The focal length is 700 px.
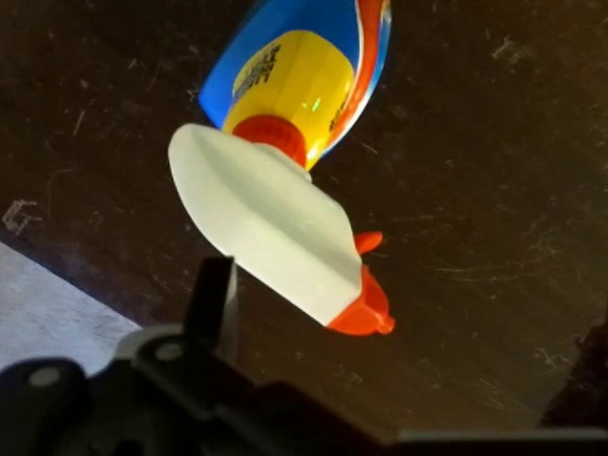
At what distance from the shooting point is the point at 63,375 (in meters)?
0.108

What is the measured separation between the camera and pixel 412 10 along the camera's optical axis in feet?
1.439

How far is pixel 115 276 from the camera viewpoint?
573mm

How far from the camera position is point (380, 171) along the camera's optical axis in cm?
50.2

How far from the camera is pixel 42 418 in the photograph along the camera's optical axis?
0.098 m

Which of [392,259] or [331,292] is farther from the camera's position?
[392,259]

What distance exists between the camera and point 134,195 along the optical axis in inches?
20.91

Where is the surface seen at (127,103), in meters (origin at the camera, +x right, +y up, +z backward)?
(-0.125, 0.089, -0.491)

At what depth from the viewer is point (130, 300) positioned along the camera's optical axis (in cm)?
58.6

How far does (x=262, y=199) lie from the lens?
0.224 m

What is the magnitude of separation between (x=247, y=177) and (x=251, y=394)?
134 mm

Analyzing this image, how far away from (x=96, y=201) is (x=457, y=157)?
27.3cm

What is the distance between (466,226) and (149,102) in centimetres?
24.7

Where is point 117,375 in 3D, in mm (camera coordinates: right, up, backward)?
(-31, -24, -117)

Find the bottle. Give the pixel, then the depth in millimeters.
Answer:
(309, 27), 300 millimeters

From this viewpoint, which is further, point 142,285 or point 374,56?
point 142,285

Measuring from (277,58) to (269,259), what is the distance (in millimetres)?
101
